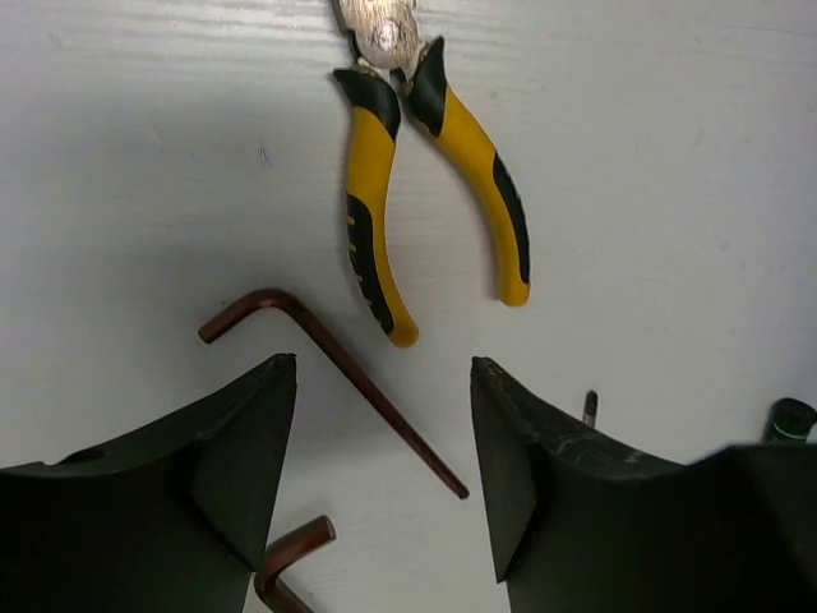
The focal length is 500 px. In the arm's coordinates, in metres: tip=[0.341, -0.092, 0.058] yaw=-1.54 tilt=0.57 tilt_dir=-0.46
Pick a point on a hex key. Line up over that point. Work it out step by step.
Hex key: at (341, 359)
Where the gripper would land: (351, 311)
Offset right in the picture ≈ -0.006 m
Offset up in the picture ≈ -0.019 m
Picture right, in the arm's axes = (cos(yaw), sin(yaw)) = (cos(-1.54), sin(-1.54)) = (0.031, -1.000)
Picture up, in the arm's axes = (-sin(yaw), cos(yaw)) = (1.000, 0.031)
Move = offset right × picture right + offset up × picture up = -0.006 × (0.031, -1.000) + (-0.019) × (1.000, 0.031) = (-0.019, 0.005) m
Target = tip + move = (0.341, -0.092) + (-0.019, 0.005) = (0.322, -0.087) m
Distance to move = √((-0.019)² + 0.005²) = 0.01965 m
Lined up already (within 0.02 m)? 0.01965 < 0.02, so yes
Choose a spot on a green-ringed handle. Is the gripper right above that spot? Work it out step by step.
Green-ringed handle: at (789, 416)
Where the gripper would land: (351, 311)
Offset right in the picture ≈ 0.237 m
Offset up in the picture ≈ -0.083 m
Picture right, in the arm's axes = (cos(yaw), sin(yaw)) = (cos(-1.54), sin(-1.54)) = (0.031, -1.000)
Picture up, in the arm's axes = (-sin(yaw), cos(yaw)) = (1.000, 0.031)
Move = offset right × picture right + offset up × picture up = 0.237 × (0.031, -1.000) + (-0.083) × (1.000, 0.031) = (-0.076, -0.240) m
Target = tip + move = (0.341, -0.092) + (-0.076, -0.240) = (0.265, -0.332) m
Distance to move = √((-0.076)² + (-0.240)²) = 0.252 m
Lined up (within 0.02 m)? 0.252 ≥ 0.02, so no
